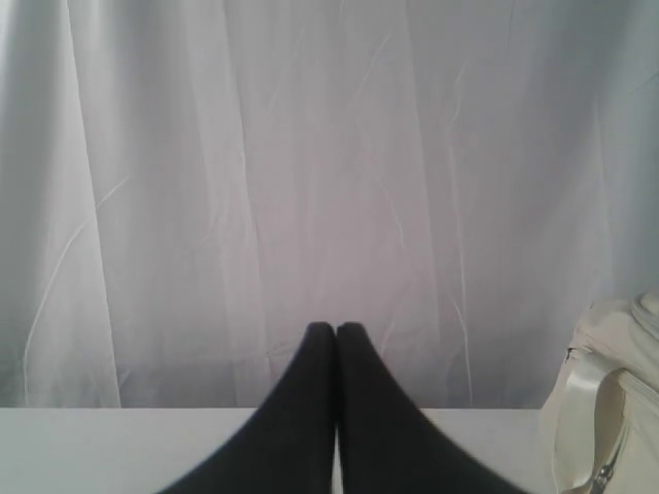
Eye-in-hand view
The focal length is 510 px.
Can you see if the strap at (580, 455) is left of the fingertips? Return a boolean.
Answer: False
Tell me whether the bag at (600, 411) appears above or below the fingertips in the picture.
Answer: Below.
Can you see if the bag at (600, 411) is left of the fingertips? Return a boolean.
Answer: False
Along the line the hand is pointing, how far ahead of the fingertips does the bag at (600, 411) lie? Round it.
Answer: 0.25 m.
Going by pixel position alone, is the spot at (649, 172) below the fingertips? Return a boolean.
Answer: False.
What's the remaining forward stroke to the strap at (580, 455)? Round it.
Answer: 0.25 m.
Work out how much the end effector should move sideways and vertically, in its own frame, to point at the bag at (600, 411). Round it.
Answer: 0.23 m right and 0.23 m down.
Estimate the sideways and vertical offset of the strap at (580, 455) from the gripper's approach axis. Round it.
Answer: 0.22 m right and 0.27 m down.
